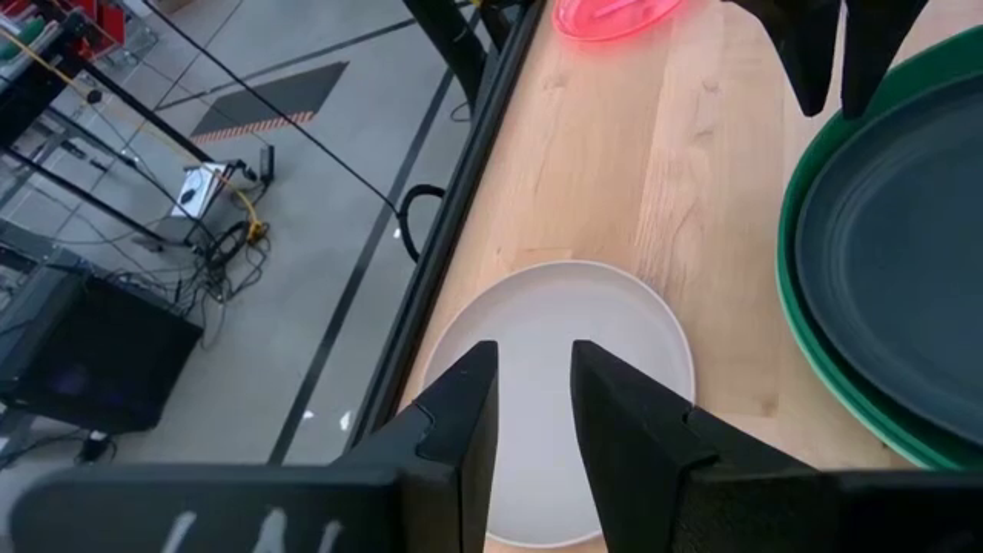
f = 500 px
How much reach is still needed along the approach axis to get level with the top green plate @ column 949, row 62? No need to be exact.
Looks like 19 cm.
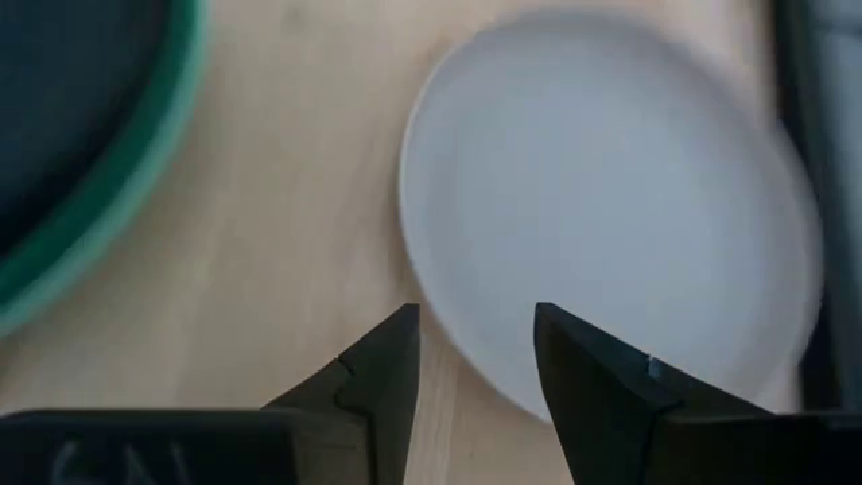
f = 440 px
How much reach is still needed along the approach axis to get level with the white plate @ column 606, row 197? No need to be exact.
Looks like 11 cm.
